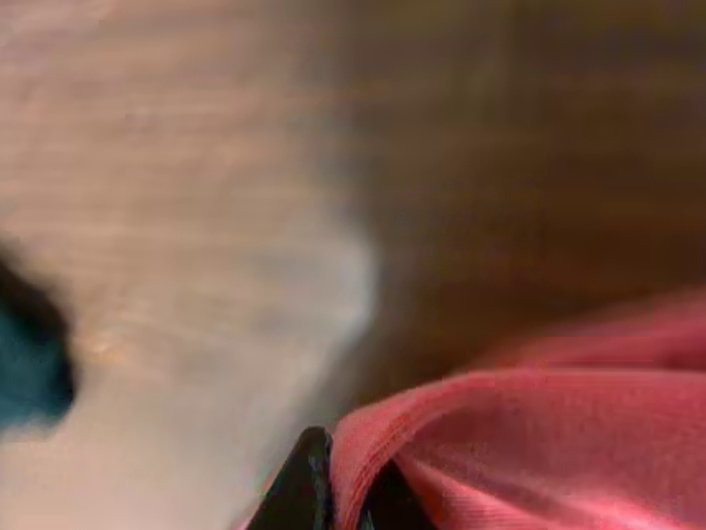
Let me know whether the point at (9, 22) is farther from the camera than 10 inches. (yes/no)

No

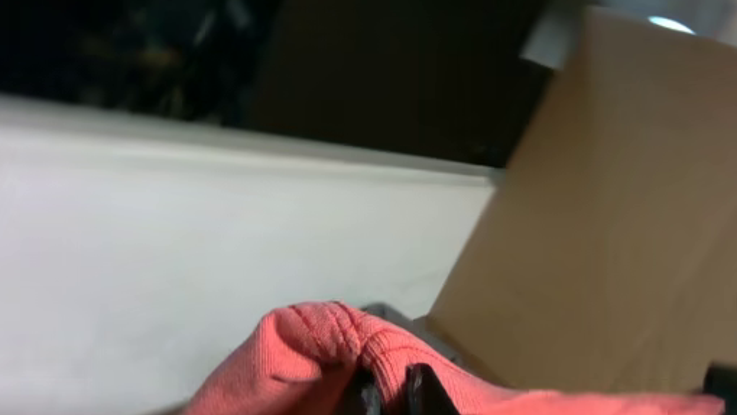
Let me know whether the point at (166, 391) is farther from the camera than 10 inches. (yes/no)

Yes

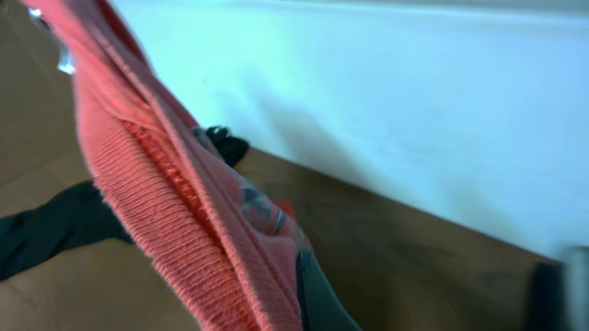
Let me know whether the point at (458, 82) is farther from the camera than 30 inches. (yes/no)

No

